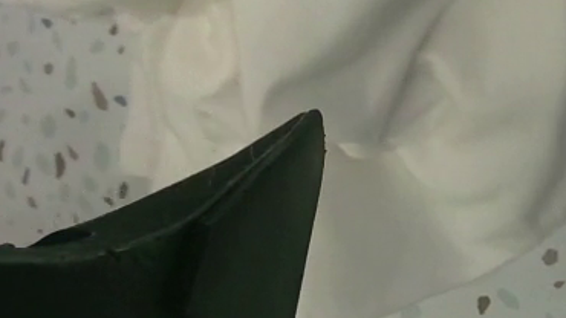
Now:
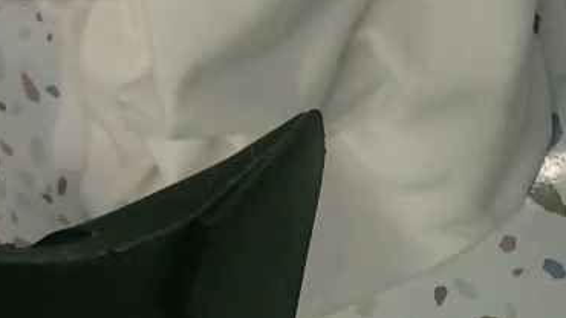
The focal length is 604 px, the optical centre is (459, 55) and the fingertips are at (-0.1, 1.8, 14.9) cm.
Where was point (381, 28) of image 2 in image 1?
[442, 52]
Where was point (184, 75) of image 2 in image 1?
[269, 90]
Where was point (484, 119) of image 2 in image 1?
[534, 138]
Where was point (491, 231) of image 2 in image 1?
[535, 244]
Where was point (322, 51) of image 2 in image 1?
[387, 71]
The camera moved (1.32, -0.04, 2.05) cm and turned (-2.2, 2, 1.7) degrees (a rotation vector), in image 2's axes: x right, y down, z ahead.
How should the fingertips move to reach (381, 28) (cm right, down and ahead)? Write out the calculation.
In image 1: (442, 52)
Lens distortion: small
Corrected for the turn = (442, 52) rotated by (2.2, -2, -1.7) degrees = (420, 30)
Shift in x = 420 − 381 = 39 px
Pixels from centre = 420 − 459 = -39 px
Depth = (focal length × move right − pixels from centre × move ahead) / shift = (604 × 1.32 − (-39) × 2.05) / 39 = (797.28 − (-79.95)) / 39 = 877.23 / 39 = 22.5 cm
Right of the camera = (x − centre x) × depth / focal length = (381 − 459) × 22.5 / 604 = -2.9 cm
Down from the camera = (y − centre y) × depth / focal length = (28 − 55) × 22.5 / 604 = -1.0 cm
From the fingertips = (right, down, depth) − fingertips = (-2.9, -1.0, 22.5) − (-0.1, 1.8, 14.9) = (-2.8, -2.8, 7.6) cm
Would the fingertips close on that exact spot? no
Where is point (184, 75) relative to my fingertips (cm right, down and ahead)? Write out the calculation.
In image 1: (269, 90)
Lens distortion: small
Corrected for the turn = (269, 90) rotated by (2.2, -2, -1.7) degrees = (247, 73)
Shift in x = 247 − 184 = 63 px
Pixels from centre = 247 − 459 = -212 px
Depth = (focal length × move right − pixels from centre × move ahead) / shift = (604 × 1.32 − (-212) × 2.05) / 63 = (797.28 − (-434.6)) / 63 = 1231.88 / 63 = 19.6 cm
Right of the camera = (x − centre x) × depth / focal length = (184 − 459) × 19.6 / 604 = -8.9 cm
Down from the camera = (y − centre y) × depth / focal length = (75 − 55) × 19.6 / 604 = 0.6 cm
From the fingertips = (right, down, depth) − fingertips = (-8.9, 0.6, 19.6) − (-0.1, 1.8, 14.9) = (-8.8, -1.2, 4.7) cm
Would the fingertips close on that exact spot? no
